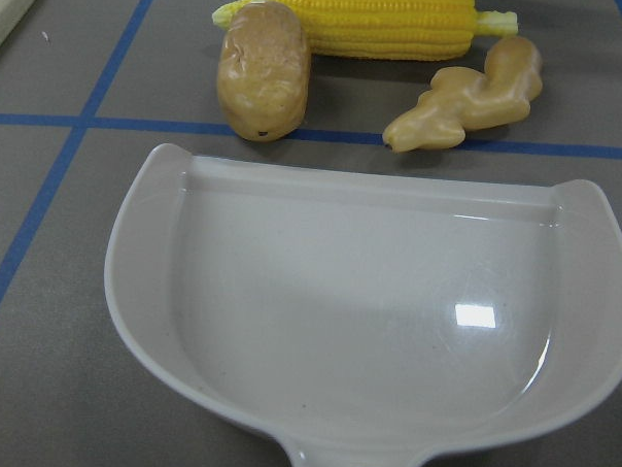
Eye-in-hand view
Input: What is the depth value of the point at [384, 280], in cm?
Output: 24.5 centimetres from the camera.
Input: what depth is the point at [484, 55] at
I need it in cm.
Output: It's 35.2 centimetres away.
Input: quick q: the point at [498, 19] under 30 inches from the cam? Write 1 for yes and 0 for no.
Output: 1
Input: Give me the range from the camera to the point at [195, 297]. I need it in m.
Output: 0.241 metres.
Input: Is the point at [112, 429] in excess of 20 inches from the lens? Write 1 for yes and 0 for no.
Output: 0
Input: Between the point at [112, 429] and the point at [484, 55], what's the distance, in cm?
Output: That's roughly 33.7 centimetres.
